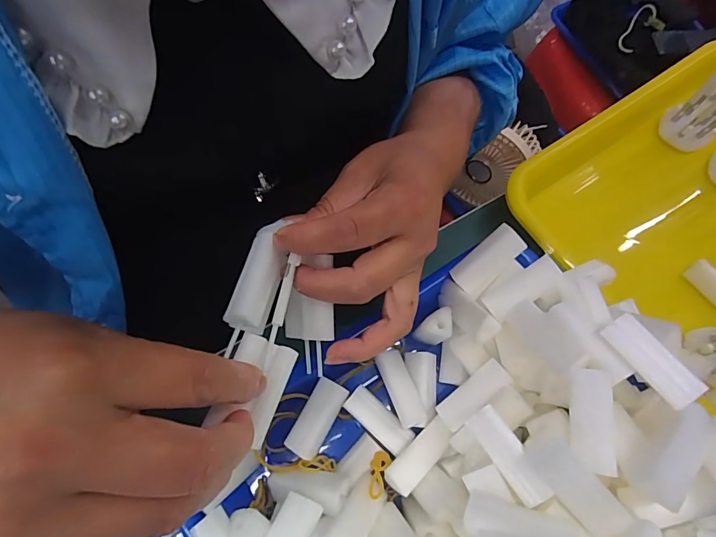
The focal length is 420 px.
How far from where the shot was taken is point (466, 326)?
24.8cm

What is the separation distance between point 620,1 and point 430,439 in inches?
38.06

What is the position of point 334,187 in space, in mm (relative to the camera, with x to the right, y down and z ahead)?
(-13, -45, 229)

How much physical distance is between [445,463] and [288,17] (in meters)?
0.25

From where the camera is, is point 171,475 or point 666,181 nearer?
point 171,475

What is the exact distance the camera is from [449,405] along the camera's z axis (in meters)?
0.24

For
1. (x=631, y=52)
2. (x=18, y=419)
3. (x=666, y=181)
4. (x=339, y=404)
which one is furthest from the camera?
(x=631, y=52)

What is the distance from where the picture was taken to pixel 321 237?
0.19 meters

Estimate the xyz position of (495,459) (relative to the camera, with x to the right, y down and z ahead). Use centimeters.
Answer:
(6.6, 9.1, 20.0)

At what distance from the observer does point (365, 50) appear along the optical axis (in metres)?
0.23

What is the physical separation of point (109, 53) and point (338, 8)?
11.1 cm

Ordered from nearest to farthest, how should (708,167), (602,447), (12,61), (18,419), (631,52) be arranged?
(18,419)
(12,61)
(602,447)
(708,167)
(631,52)

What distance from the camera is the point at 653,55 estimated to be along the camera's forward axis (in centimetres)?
73.5

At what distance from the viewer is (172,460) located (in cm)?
12.9

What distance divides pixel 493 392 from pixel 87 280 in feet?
0.81

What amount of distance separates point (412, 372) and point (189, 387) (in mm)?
155

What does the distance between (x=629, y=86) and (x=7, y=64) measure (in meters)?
0.87

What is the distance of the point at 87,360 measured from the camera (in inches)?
4.86

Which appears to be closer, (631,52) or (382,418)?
(382,418)

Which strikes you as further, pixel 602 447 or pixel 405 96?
pixel 405 96

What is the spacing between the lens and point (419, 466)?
0.767 ft

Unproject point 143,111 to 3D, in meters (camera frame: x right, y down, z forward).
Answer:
(-0.104, -0.076, 0.203)

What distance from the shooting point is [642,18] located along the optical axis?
78.1 cm
